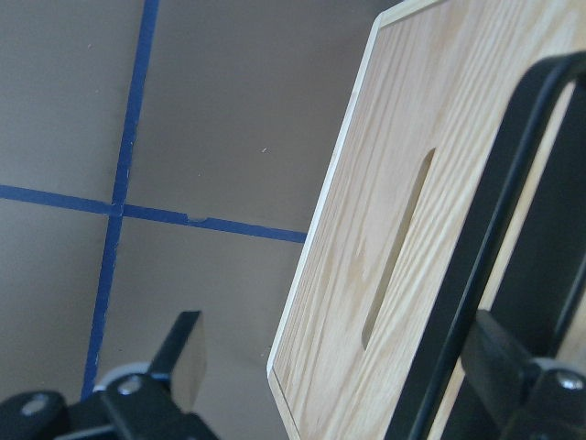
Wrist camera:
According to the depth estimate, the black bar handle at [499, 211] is 124 mm from the camera.
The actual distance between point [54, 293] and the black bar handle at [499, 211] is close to 342 mm.
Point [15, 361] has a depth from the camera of 347 mm.
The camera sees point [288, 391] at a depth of 343 mm.
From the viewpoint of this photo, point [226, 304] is 384 mm away.
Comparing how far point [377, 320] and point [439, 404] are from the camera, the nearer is point [439, 404].
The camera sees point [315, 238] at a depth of 372 mm.
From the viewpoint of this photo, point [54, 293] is 343 mm away.
